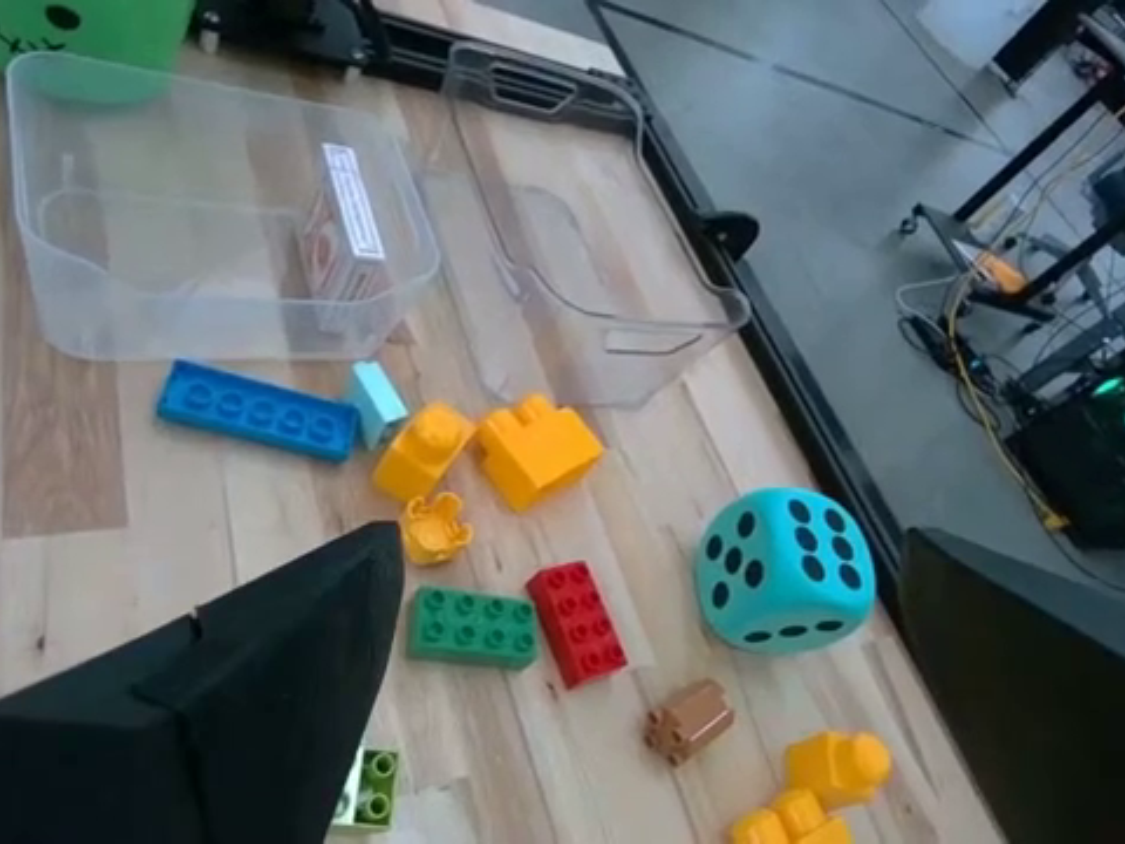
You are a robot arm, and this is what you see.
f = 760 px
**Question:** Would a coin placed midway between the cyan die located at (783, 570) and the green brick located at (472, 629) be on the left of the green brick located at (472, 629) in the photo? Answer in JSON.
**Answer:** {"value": "no"}

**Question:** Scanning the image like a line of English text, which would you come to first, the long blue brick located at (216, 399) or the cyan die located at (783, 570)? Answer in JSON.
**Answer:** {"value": "the long blue brick"}

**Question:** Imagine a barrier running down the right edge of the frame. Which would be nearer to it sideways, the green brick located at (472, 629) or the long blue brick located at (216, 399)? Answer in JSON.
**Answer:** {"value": "the green brick"}

